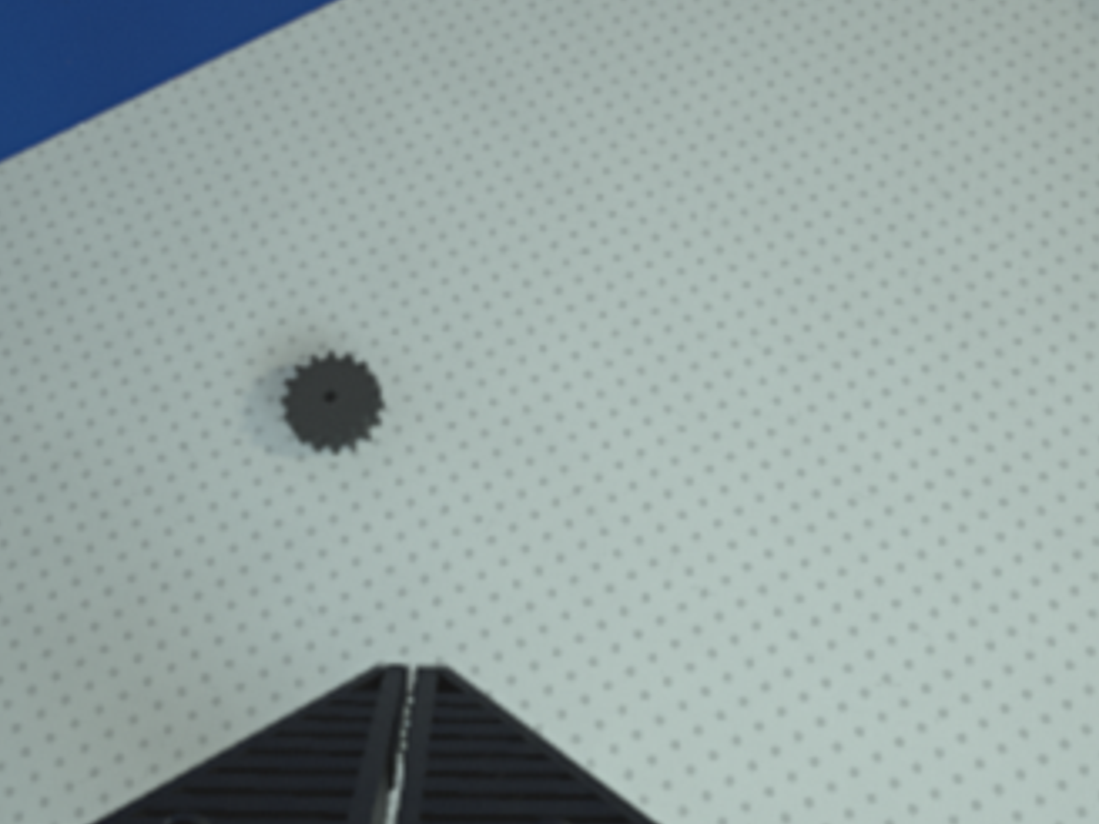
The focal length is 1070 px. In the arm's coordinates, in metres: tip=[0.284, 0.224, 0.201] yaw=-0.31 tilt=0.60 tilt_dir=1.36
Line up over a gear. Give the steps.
Gear: pixel (333, 403)
Spot straight below the gripper: (504, 758)
Error right in the picture ≈ -0.076 m
Error up in the picture ≈ 0.145 m
Picture right, in the arm's axes = (cos(yaw), sin(yaw)) = (cos(-0.31), sin(-0.31)) = (0.952, -0.305)
Picture up, in the arm's axes = (-sin(yaw), cos(yaw)) = (0.305, 0.952)
Move = error right × picture right + error up × picture up = -0.076 × (0.952, -0.305) + 0.145 × (0.305, 0.952) = (-0.028, 0.161) m
Goal = tip + move = (0.284, 0.224) + (-0.028, 0.161) = (0.256, 0.385) m
Distance to move = √((-0.028)² + 0.161²) = 0.163 m
Lined up to begin with (within 0.02 m)? 0.163 ≥ 0.02, so no
